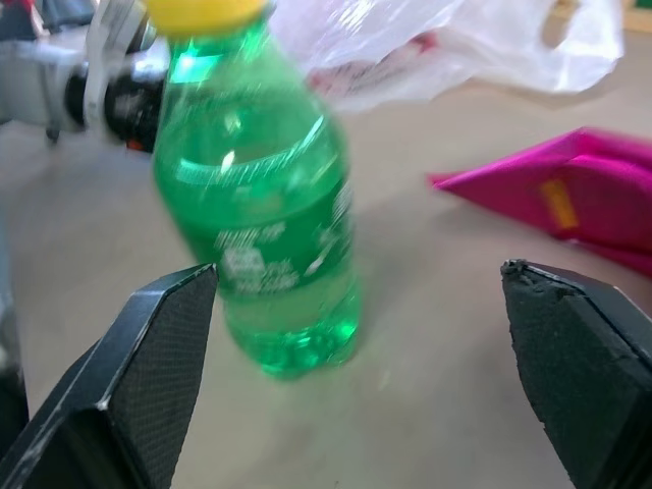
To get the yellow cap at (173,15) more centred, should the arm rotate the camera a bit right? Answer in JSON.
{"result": "no"}
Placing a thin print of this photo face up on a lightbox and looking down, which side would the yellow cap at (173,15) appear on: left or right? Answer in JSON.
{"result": "left"}
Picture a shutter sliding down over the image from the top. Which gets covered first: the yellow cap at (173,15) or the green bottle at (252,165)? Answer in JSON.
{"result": "the yellow cap"}
